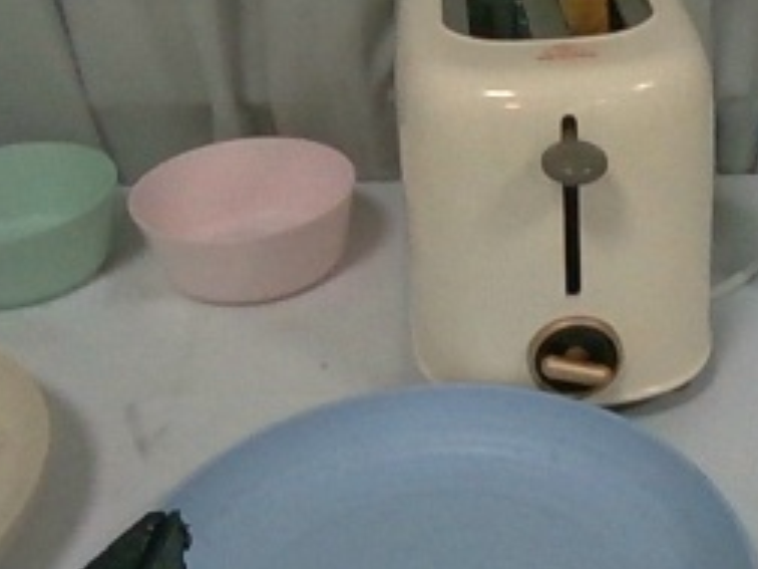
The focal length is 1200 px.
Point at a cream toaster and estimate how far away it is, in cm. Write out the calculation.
Location: (560, 152)
Opposite edges: (401, 167), (711, 167)
Size in the image = 711 - 401 = 310 px
Real size ≈ 12.6 cm
Depth = focal length * real size / size in the image = 1200 * 12.6 / 310 = 48.8 cm
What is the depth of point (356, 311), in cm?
61.1
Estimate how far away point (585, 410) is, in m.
0.49
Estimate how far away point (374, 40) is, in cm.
66.8
